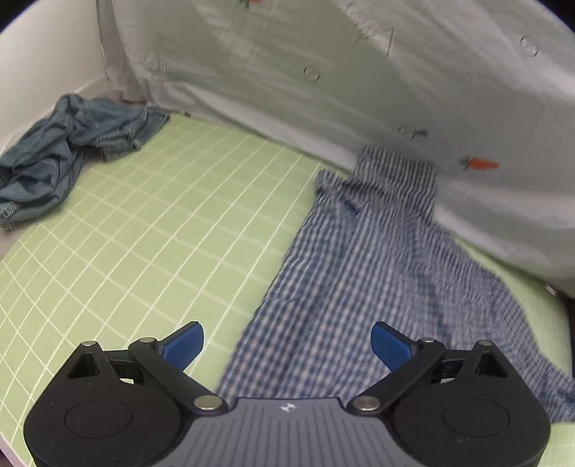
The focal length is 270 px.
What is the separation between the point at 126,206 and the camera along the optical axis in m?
0.34

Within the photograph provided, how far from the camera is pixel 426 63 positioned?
0.27m

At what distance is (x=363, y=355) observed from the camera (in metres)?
0.25

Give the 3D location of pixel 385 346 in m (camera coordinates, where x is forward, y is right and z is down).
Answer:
(0.113, 0.046, 0.042)

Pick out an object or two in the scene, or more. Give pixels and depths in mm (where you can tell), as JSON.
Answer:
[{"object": "green grid mat", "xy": [161, 215], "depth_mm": 341}, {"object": "crumpled blue-grey garment", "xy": [68, 151]}]

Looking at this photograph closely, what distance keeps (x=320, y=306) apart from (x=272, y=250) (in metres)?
0.10

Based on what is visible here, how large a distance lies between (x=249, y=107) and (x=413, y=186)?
0.35m

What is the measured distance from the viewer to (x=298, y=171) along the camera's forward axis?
453 mm

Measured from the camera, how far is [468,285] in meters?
0.35

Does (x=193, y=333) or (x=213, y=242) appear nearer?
(x=193, y=333)

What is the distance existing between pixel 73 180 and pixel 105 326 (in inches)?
11.59

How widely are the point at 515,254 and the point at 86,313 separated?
715 mm

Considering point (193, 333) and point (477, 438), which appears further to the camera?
point (193, 333)

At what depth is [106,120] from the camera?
0.37 metres

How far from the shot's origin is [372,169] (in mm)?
420

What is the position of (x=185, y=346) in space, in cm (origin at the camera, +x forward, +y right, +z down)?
(10.8, -4.5, 4.0)

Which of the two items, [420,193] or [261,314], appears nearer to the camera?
[261,314]

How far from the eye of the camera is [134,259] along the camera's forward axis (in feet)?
0.96
